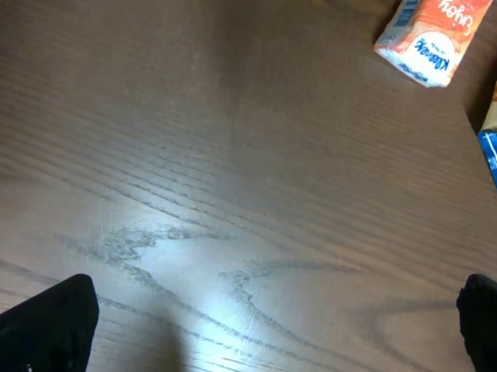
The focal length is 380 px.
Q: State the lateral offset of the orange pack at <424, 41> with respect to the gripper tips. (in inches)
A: right 3.9 inches
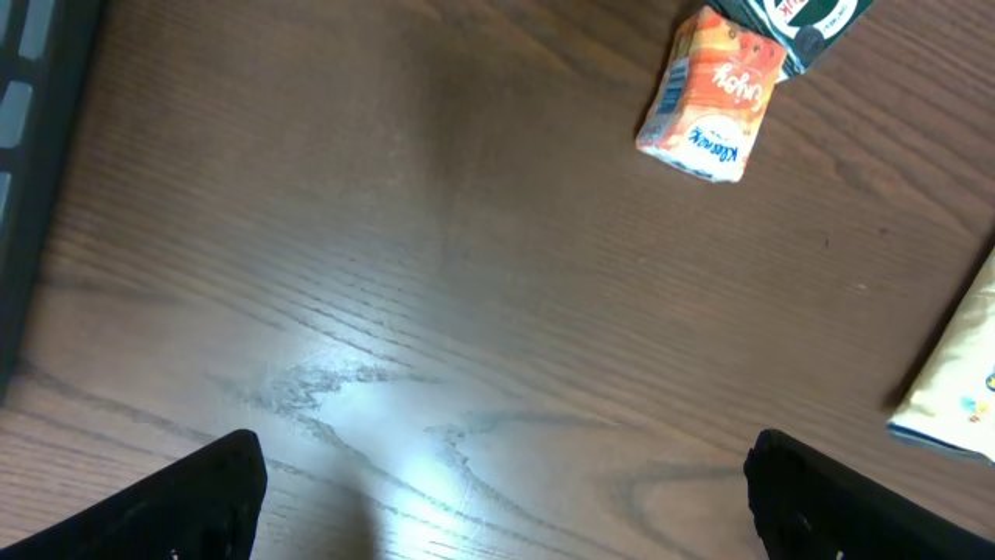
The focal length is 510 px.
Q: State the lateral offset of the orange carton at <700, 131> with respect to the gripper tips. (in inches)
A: right 3.9 inches
